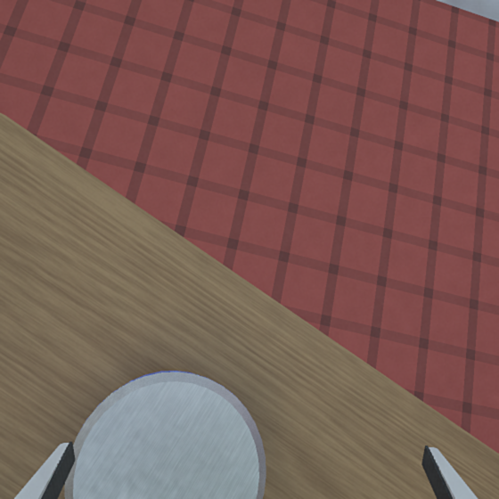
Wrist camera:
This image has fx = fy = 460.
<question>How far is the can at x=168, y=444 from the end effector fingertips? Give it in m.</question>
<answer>0.073m.</answer>
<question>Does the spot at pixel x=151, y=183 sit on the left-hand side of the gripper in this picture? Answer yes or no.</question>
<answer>Yes.</answer>
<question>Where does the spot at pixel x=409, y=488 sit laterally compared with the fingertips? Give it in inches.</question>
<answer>I'd say 3.4in to the right.</answer>
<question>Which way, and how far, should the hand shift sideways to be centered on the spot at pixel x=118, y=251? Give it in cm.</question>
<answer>For the spot at pixel x=118, y=251: 7.1cm to the left.</answer>
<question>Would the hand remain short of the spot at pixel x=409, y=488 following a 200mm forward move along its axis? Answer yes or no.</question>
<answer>No.</answer>
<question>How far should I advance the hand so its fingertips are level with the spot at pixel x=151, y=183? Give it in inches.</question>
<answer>Still 5.8in.</answer>
